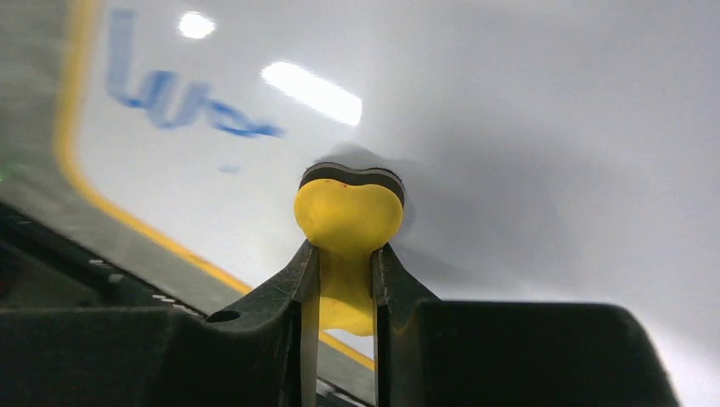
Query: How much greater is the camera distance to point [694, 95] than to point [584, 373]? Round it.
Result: 3 inches
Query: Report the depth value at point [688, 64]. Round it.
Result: 4 inches
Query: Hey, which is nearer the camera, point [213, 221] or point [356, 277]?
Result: point [356, 277]
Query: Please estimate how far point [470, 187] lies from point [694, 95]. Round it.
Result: 3 inches
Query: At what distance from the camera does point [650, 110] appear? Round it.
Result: 4 inches
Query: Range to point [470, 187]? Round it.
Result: 5 inches
